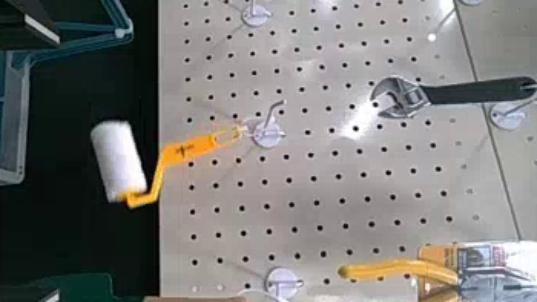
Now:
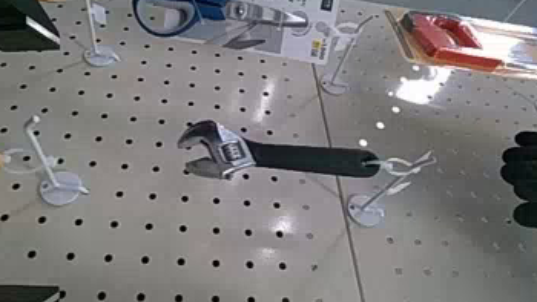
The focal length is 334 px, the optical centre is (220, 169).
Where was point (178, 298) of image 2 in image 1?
[367, 198]
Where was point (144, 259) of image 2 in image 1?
[338, 176]
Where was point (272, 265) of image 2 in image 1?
[430, 169]
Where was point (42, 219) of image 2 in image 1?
[262, 158]
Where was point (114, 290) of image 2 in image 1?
[323, 198]
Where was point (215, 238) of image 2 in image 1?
[384, 155]
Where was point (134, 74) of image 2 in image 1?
[287, 26]
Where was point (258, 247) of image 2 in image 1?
[417, 157]
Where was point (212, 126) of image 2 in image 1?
[397, 81]
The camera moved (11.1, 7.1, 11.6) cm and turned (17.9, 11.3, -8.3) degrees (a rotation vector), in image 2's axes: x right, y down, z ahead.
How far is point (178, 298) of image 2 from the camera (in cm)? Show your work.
Match in image 1: (367, 198)
Lens distortion: small
With the camera's turn undone = (367, 198) rotated by (-17.9, -11.3, 8.3) degrees = (289, 322)
Parallax in x = 289 - 178 = 111 px
Pixels from centre = 289 - 220 = 69 px
Depth = (focal length · move right - pixels from centre · move ahead) / parallax = (334 · 11.1 - 69 · 11.6) / 111 = (3707.4 - 800.4) / 111 = 2907 / 111 = 26.2 cm
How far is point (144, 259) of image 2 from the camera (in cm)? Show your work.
Match in image 1: (338, 176)
Lens distortion: small
With the camera's turn undone = (338, 176) rotated by (-17.9, -11.3, 8.3) degrees = (263, 295)
Parallax in x = 263 - 144 = 119 px
Pixels from centre = 263 - 220 = 43 px
Depth = (focal length · move right - pixels from centre · move ahead) / parallax = (334 · 11.1 - 43 · 11.6) / 119 = (3707.4 - 498.8) / 119 = 3208.6 / 119 = 27.0 cm
